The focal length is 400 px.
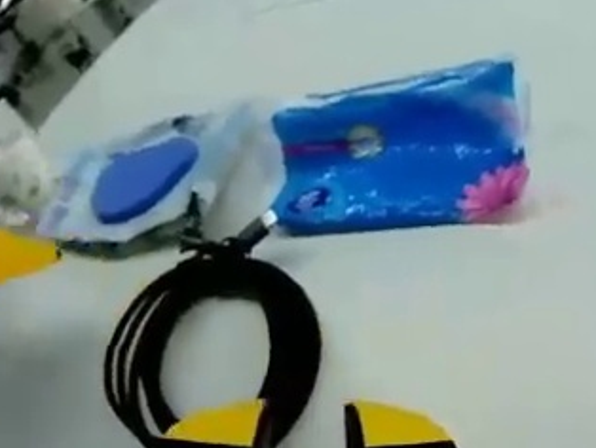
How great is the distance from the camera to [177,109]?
359 mm

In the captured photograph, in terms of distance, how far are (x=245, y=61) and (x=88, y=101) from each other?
34.0 centimetres

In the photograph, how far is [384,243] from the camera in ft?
0.578

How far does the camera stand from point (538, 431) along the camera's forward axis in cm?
10.3

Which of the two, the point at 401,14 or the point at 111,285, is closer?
the point at 111,285

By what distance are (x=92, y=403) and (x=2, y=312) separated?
189 mm

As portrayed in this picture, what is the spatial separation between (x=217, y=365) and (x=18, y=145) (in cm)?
29.0

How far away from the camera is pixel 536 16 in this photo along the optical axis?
22.9cm

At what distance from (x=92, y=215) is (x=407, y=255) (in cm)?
24.6

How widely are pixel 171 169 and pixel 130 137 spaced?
0.359 feet

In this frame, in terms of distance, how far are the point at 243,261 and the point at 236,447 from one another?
0.376ft

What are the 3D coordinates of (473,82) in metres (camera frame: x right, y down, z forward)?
(0.084, -0.067, 0.171)

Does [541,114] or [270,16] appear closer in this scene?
[541,114]

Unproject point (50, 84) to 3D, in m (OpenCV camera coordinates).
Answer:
(-2.866, -1.592, 3.814)

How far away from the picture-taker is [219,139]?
10.44 inches

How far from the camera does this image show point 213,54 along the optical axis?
1.353 feet

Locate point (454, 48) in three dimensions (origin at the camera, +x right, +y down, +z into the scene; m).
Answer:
(0.107, -0.119, 0.242)

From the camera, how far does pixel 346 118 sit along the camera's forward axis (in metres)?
0.202

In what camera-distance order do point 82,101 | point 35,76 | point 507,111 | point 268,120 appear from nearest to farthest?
point 507,111
point 268,120
point 82,101
point 35,76

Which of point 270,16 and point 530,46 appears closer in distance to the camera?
point 530,46

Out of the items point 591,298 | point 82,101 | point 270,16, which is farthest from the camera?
point 82,101

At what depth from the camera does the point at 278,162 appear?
0.798 feet

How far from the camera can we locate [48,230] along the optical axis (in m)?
0.309
